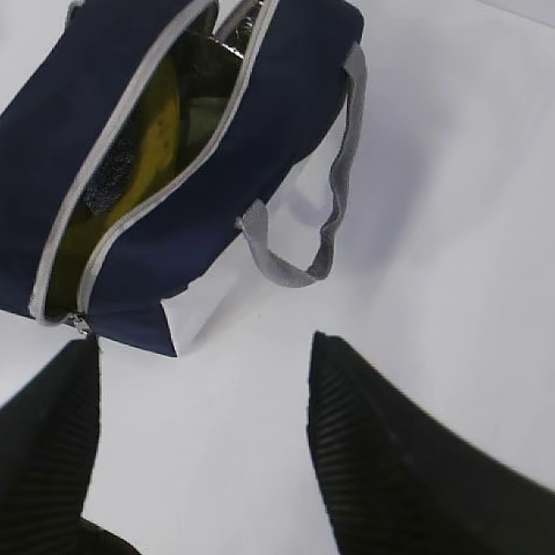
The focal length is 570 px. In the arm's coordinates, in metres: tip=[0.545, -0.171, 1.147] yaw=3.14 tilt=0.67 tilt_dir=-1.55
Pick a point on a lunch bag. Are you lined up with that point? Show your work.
Lunch bag: at (34, 186)
Going straight down, the gripper lands at: (203, 392)
Error right in the image ≈ -0.085 m
Error up in the image ≈ 0.102 m
Image right, in the arm's axes = (cos(yaw), sin(yaw)) = (cos(3.14), sin(3.14)) = (-1.000, 0.002)
Image up, in the arm's axes = (-sin(yaw), cos(yaw)) = (-0.002, -1.000)
Move = error right * image right + error up * image up = -0.085 * (-1.000, 0.002) + 0.102 * (-0.002, -1.000) = (0.085, -0.102) m
Target = tip + move = (0.545, -0.171) + (0.085, -0.102) = (0.630, -0.273) m
Length of the move = sqrt(0.085^2 + (-0.102)^2) = 0.133 m
Lined up (within 0.02 m)? 0.133 >= 0.02, so no
